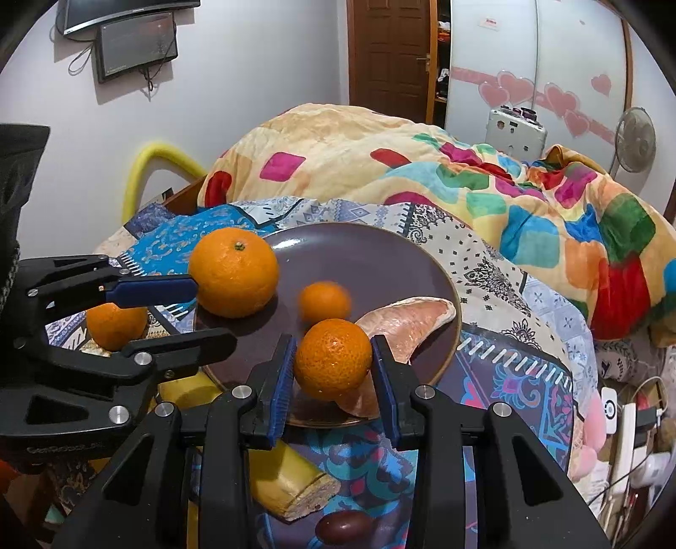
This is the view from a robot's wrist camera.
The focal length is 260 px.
camera-to-small orange at 333,359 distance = 9.8 cm
camera-to-purple plate at 380,262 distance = 22.7 cm
camera-to-surface at 164,183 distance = 105.8 cm
camera-to-surface at 320,339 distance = 10.4 cm
camera-to-surface at 410,462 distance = 11.5 cm
camera-to-surface at 499,102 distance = 115.7 cm
the surface at 172,101 depth value = 87.6 cm
the surface at 301,58 z-depth = 150.3 cm
